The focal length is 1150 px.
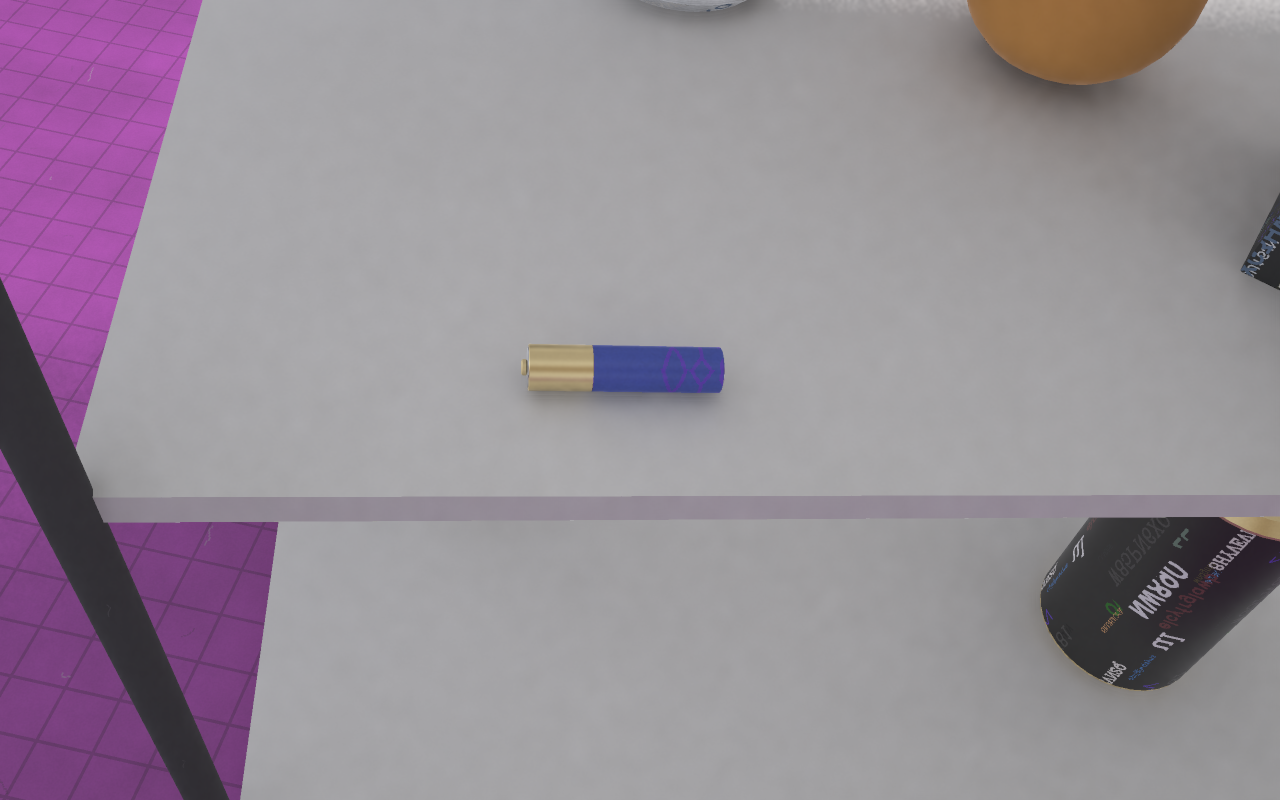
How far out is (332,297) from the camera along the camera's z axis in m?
0.270

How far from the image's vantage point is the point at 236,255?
27.5 centimetres

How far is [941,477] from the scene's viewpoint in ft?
0.843

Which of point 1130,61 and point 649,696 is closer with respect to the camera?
point 1130,61

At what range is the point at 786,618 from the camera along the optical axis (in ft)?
1.560

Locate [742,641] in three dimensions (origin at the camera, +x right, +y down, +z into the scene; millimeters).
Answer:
(42, 98, 467)

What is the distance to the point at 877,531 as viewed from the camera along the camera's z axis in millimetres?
509

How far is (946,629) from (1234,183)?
21.9 cm

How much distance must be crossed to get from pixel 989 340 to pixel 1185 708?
26.9 centimetres

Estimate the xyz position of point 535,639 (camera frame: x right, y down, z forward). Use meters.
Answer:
(-0.041, 0.095, 0.457)

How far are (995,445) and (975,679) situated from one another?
23.4cm

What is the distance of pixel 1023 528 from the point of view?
519 millimetres

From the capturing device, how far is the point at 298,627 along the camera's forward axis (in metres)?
0.448

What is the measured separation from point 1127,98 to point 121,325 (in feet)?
0.983

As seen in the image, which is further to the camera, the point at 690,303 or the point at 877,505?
the point at 690,303

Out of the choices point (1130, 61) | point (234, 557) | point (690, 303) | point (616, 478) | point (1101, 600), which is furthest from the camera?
point (234, 557)

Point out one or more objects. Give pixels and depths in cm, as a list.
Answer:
- battery [623,368]: 25.4 cm

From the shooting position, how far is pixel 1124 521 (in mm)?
425
